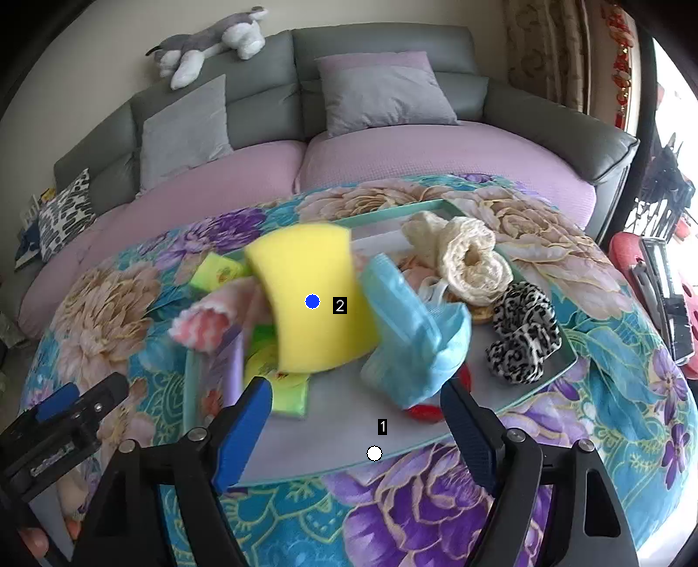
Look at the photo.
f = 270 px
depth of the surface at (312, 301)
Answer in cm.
16.6 cm.

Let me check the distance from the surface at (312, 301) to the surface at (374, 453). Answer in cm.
10.9 cm.

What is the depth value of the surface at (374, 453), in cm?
16.1 cm.

